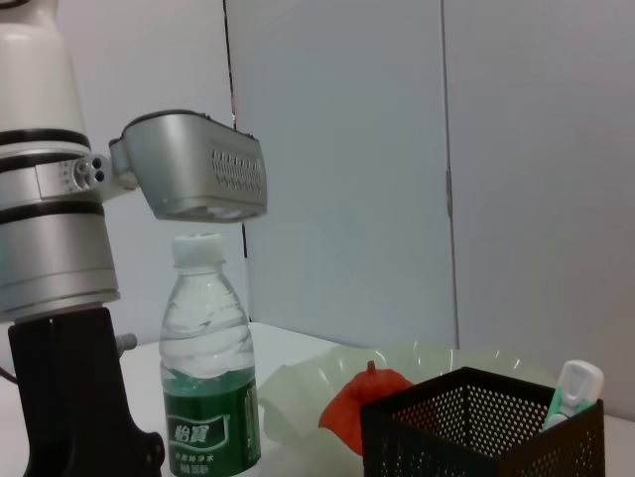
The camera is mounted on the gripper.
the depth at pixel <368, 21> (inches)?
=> 26.5 in.
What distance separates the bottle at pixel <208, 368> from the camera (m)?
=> 0.369 m.
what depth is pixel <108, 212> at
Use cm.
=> 82.3 cm.
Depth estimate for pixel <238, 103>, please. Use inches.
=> 35.6 in.
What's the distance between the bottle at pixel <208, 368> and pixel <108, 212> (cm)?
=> 52.0 cm.
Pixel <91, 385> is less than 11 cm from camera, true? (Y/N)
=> N.
